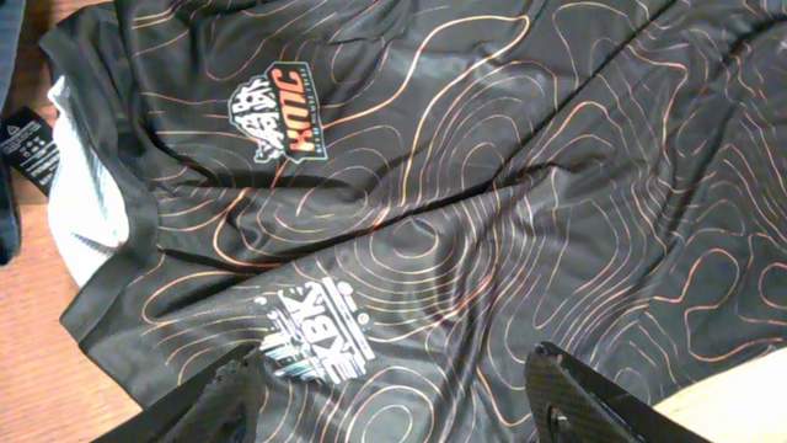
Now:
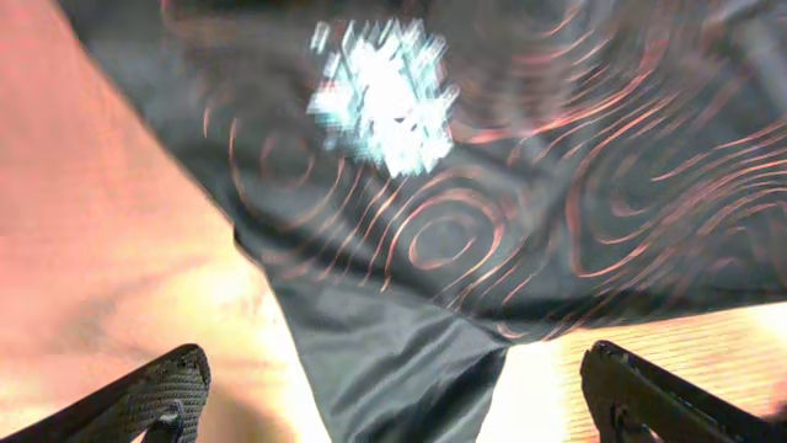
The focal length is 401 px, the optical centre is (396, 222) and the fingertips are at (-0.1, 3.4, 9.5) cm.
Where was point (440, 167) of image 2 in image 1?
[372, 369]
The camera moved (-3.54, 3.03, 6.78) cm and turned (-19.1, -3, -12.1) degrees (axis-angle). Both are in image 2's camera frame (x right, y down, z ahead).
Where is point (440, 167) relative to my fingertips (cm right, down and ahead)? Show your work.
In image 1: (372, 369)
Lens distortion: small
Corrected for the turn = (372, 369) rotated by (19.1, 3, 12.1) degrees = (379, 224)
Disparity in x = 379 - 440 = -61 px
Pixels from centre = 379 - 396 = -17 px
Depth = (focal length · move right - pixels from centre · move ahead) / disparity = (401 · (-3.54) - (-17) · 6.78) / (-61) = (-1419.54 - (-115.26)) / (-61) = -1304.28 / (-61) = 21.4 cm
Right of the camera = (x - centre x) · depth / focal length = (440 - 396) · 21.4 / 401 = 2.3 cm
Down from the camera = (y - centre y) · depth / focal length = (167 - 222) · 21.4 / 401 = -2.9 cm
From the fingertips = (right, down, depth) - fingertips = (2.3, -2.9, 21.4) - (-0.1, 3.4, 9.5) = (2.4, -6.3, 11.9) cm
Between the fingers? no
